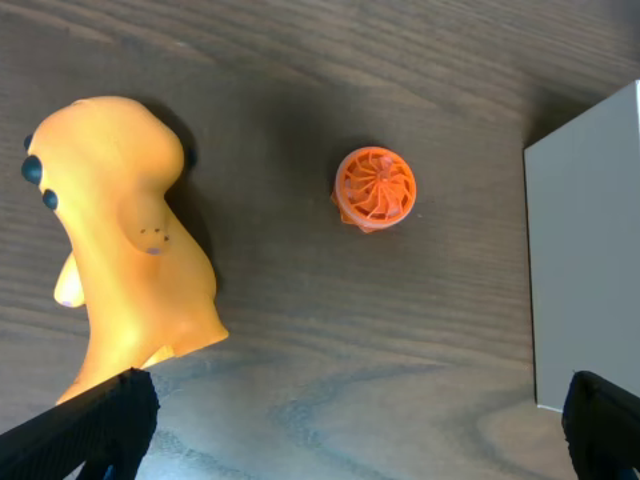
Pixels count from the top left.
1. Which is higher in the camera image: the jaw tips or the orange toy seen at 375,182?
In the camera image, the orange toy seen at 375,182 appears higher than the jaw tips.
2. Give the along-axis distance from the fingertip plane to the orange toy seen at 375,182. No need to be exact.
Approx. 18 centimeters.
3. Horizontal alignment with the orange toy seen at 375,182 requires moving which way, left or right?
Right for the orange toy seen at 375,182.
